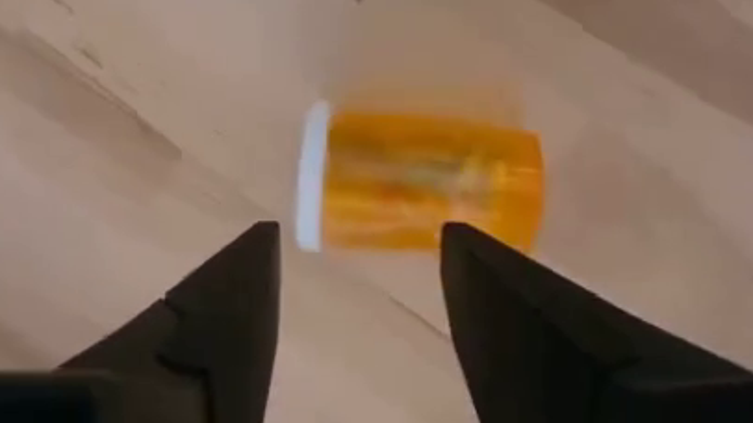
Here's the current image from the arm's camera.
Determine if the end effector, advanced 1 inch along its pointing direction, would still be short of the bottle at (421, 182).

Yep

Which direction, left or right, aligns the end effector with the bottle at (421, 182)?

Right

